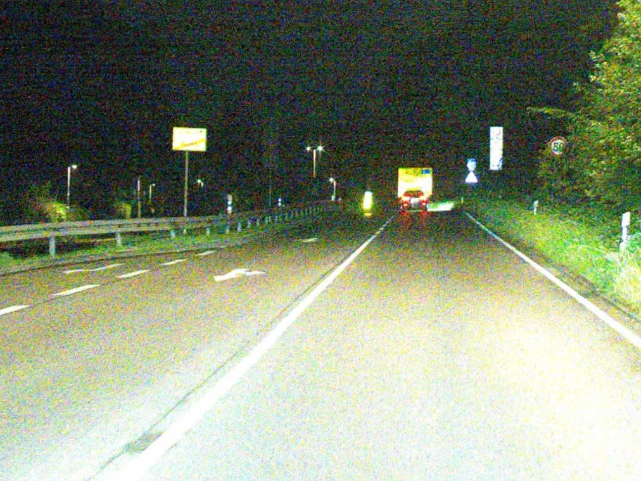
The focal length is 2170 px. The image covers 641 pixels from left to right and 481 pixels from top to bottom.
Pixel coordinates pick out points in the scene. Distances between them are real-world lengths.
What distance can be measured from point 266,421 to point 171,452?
1.65 m

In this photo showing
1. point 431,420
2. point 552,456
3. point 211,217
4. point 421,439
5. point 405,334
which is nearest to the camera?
point 552,456

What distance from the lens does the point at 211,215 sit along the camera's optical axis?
57.3 meters

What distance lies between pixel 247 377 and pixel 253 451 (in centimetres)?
478

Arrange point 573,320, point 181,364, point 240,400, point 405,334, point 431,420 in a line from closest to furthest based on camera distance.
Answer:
point 431,420
point 240,400
point 181,364
point 405,334
point 573,320

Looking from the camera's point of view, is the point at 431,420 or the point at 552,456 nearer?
the point at 552,456

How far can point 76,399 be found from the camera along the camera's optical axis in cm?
1533

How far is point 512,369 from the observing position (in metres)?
17.6

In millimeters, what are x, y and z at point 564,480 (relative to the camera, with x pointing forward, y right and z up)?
(11034, 1242, -1215)

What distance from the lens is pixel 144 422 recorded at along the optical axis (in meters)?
13.8

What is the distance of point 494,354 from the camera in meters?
19.0

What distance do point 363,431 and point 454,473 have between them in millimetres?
2042

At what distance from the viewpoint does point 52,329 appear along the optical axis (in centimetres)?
2315

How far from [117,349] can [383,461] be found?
8.47 metres

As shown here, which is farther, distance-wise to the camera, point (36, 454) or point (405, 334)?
point (405, 334)

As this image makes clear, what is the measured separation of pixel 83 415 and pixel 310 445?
7.21 ft

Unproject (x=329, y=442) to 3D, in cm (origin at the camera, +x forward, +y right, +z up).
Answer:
(1269, 5, -117)

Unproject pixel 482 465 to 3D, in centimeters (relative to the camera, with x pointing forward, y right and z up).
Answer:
(1170, 88, -121)

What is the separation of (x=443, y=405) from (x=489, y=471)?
3314 mm

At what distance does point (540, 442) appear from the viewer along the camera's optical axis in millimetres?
12781

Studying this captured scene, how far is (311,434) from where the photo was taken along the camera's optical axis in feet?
42.8

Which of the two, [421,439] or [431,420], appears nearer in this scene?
[421,439]

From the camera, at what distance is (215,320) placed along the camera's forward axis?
2382cm
